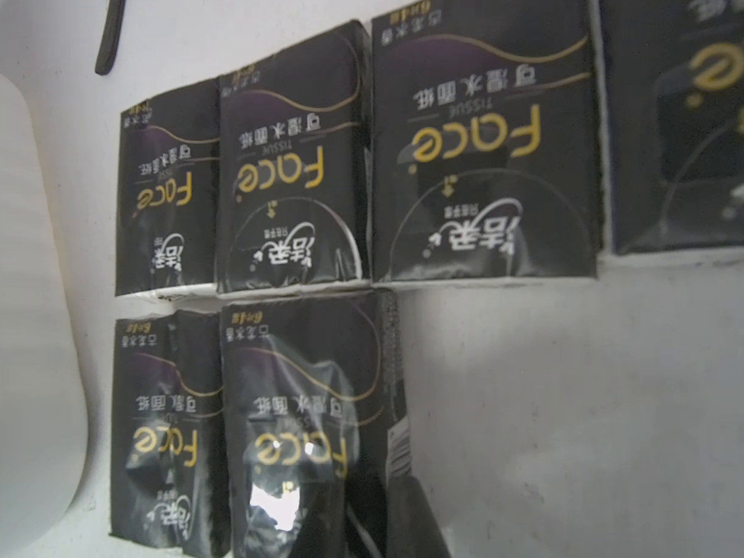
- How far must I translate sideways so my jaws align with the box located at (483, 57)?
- Approximately 2.6 centimetres right.
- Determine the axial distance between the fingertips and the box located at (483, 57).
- 2.9 centimetres.
